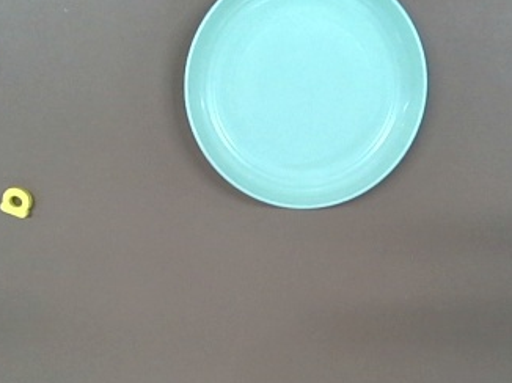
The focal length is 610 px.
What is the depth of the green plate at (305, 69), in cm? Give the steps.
True size ≈ 19.7 cm
Opposite edges: (186, 84), (426, 84)
Apparent size = 426 - 186 = 240 px
Distance from the camera = focal length * true size / apparent size = 610 * 19.7 / 240 = 50.1 cm
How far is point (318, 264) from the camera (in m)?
0.566
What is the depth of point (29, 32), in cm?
51.0
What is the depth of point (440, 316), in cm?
58.0
